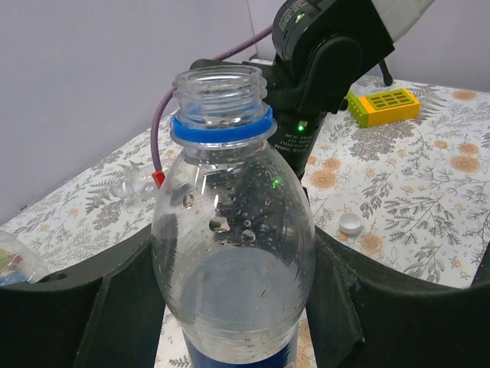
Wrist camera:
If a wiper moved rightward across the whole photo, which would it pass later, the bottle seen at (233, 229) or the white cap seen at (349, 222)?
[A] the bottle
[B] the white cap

[B]

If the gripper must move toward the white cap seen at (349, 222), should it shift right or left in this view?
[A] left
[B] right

[B]

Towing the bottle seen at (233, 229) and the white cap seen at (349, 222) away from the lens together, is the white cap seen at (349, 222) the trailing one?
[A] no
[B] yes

[A]

